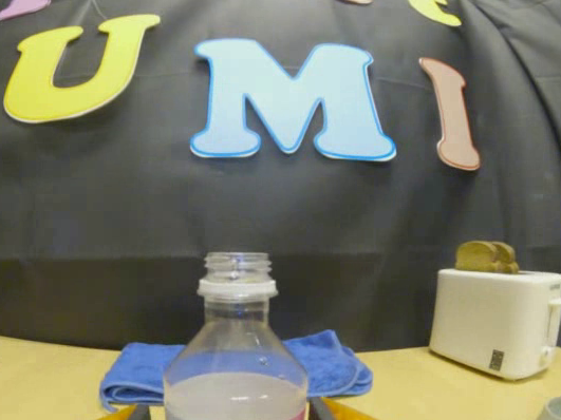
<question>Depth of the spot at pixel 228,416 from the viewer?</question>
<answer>10.0cm</answer>
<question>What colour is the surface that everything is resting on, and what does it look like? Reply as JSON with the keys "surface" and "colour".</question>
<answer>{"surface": "tabletop", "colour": "light tan"}</answer>
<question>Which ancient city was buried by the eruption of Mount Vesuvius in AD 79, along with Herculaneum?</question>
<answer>The Roman city of Pompeii was buried by the eruption.</answer>
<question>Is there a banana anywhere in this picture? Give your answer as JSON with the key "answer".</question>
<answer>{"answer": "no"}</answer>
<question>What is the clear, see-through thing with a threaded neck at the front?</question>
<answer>An open plastic bottle</answer>
